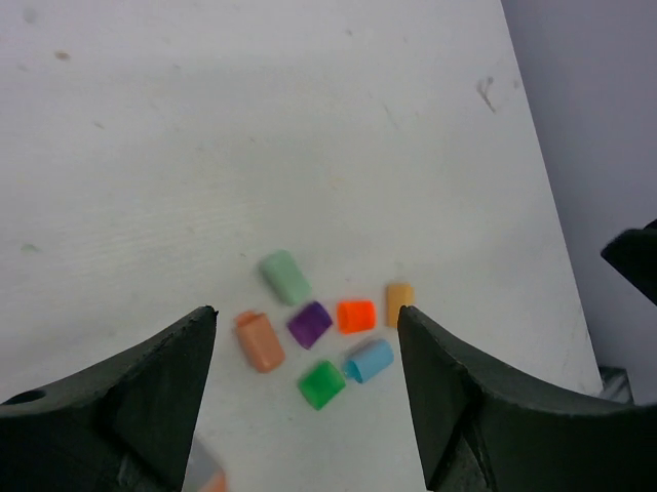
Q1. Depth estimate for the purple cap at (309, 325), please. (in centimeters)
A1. 31.8 cm.

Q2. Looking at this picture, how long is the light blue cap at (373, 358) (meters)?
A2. 0.046 m.

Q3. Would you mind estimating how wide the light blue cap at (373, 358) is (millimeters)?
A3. 26 mm.

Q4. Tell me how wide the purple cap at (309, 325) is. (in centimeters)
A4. 3.3 cm.

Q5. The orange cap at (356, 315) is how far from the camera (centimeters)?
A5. 33.9 cm.

